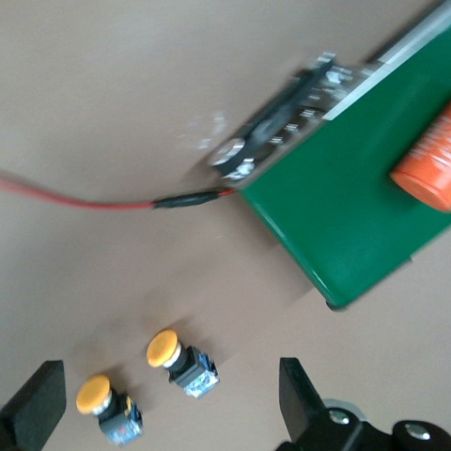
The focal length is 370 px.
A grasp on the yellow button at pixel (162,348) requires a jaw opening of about 4 cm.
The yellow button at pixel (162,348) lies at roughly 36 cm from the camera.
